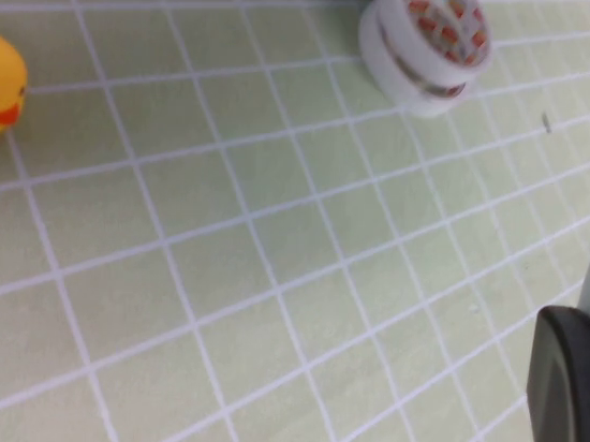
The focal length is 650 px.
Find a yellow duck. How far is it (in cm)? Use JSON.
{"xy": [13, 92], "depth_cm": 24.3}
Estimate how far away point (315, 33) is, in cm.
41.1
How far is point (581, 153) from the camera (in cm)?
56.1
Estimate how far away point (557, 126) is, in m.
0.553
